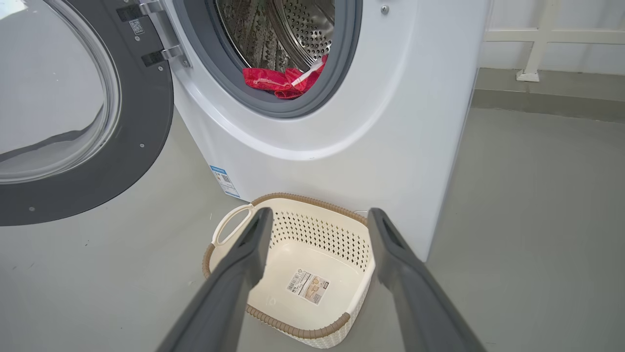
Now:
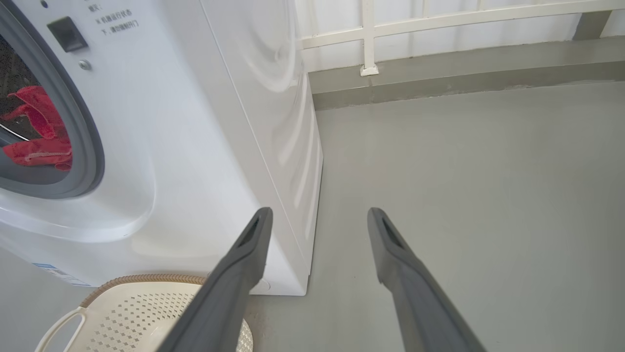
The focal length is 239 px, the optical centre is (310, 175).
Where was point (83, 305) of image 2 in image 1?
[252, 203]
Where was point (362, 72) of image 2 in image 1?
[519, 76]
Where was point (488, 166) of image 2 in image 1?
out of view
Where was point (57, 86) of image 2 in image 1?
[346, 24]
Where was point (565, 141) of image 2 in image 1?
out of view
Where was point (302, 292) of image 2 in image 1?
[426, 260]
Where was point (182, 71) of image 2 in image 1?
[483, 24]
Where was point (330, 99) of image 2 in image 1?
[473, 97]
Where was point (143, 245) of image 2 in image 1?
[317, 170]
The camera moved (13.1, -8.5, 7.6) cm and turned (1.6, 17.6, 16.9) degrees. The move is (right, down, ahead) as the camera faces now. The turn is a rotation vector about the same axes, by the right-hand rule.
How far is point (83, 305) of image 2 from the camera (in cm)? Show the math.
Same point in image 1: (252, 203)
Lens distortion: too large to triangulate
Depth by eye ≈ 38.1 cm
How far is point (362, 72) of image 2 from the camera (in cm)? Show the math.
Same point in image 1: (519, 76)
Lens distortion: too large to triangulate
Depth by eye ≈ 95.1 cm
